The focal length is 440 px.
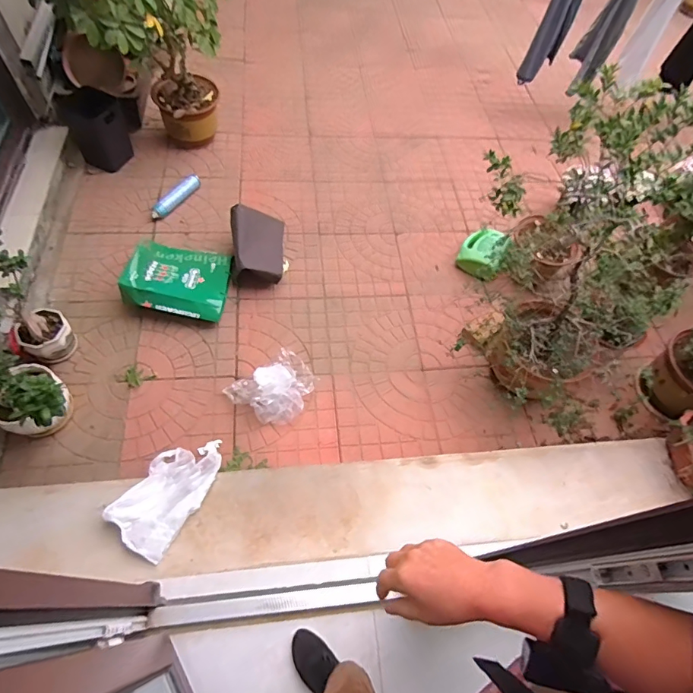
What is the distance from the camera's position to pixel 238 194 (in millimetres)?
2625

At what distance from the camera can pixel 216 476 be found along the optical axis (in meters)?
1.528

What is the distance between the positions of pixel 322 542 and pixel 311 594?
0.729 ft

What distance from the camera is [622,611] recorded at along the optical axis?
37.5 centimetres

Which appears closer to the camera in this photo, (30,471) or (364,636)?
(364,636)

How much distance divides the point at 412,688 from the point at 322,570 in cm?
37.8

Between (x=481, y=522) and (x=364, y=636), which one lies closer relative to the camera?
(x=364, y=636)

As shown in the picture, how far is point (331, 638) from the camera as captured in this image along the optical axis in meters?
1.222

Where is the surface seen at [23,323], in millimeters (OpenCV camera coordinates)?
(-1272, -91, 1737)

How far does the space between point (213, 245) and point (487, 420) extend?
1.583m

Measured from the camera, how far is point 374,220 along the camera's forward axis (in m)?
2.587

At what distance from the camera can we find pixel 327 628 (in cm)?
123.7

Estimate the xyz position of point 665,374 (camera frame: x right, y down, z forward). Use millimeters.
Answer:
(1358, 118, 1882)

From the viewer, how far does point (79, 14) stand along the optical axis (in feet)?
6.013

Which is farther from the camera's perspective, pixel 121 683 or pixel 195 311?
pixel 195 311

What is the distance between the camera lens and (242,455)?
174.4cm

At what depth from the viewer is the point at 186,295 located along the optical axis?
2.011 metres

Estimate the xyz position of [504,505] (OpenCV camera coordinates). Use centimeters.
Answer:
(56.1, 56.4, 156.5)

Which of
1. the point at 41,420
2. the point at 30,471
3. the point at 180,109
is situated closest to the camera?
the point at 41,420

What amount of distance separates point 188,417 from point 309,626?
92.2 centimetres

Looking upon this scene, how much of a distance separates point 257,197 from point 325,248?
596 millimetres

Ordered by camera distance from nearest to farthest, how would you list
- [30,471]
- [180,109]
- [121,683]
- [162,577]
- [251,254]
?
[121,683], [162,577], [30,471], [251,254], [180,109]

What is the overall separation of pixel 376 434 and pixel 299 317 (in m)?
0.685
